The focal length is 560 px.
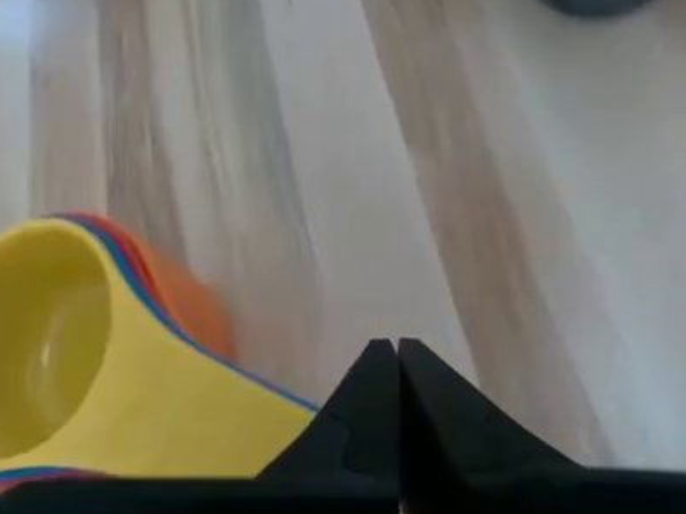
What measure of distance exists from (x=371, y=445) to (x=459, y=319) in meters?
0.121

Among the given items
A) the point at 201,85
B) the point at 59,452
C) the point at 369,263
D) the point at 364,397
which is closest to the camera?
the point at 364,397

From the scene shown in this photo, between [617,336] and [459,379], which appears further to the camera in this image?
[617,336]

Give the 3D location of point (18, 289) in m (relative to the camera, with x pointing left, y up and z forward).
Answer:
(0.107, -0.011, 0.180)

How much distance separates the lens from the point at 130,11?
0.285 m

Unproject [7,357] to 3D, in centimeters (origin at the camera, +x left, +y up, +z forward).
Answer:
(11.0, -3.3, 17.8)

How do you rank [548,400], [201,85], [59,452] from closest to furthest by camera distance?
1. [59,452]
2. [548,400]
3. [201,85]

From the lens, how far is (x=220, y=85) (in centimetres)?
24.9

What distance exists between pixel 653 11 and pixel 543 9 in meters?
0.037

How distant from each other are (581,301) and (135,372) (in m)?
0.129

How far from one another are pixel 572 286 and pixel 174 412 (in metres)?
0.121

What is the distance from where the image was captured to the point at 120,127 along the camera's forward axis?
25.9cm

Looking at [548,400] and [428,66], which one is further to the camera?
[428,66]

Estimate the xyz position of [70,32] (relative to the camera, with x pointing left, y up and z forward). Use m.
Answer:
(0.145, 0.120, 0.294)

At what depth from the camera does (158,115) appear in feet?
0.837

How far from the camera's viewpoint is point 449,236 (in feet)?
0.628

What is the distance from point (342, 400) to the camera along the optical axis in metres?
0.077

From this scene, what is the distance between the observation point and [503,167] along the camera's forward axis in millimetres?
194

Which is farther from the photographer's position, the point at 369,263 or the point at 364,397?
the point at 369,263

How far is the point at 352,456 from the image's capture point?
6.2cm

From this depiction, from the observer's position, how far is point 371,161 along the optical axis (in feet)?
0.696

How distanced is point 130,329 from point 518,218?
12.5 cm

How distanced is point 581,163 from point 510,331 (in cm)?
6.1
